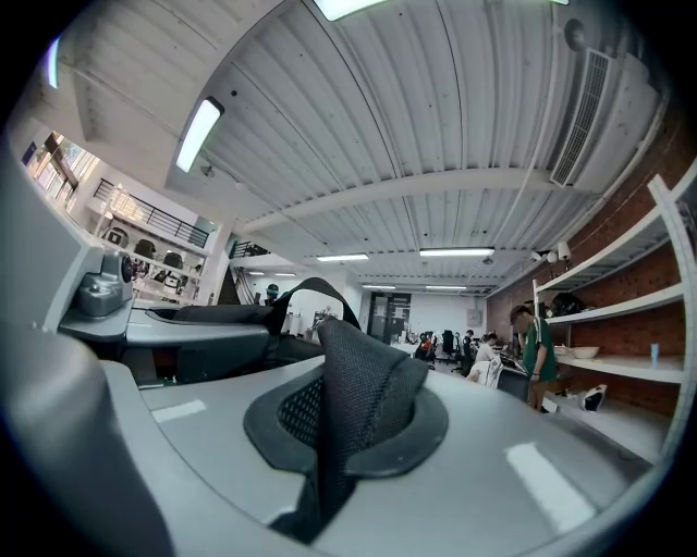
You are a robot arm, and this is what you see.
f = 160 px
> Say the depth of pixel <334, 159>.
~1.68 m.
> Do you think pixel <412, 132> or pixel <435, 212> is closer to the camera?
Pixel <412, 132>.
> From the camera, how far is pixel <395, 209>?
~2.38 m.
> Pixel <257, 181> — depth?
~2.11 m.
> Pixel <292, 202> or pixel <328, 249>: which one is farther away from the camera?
Pixel <328, 249>.
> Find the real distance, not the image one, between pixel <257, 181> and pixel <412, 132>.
~2.19 m.
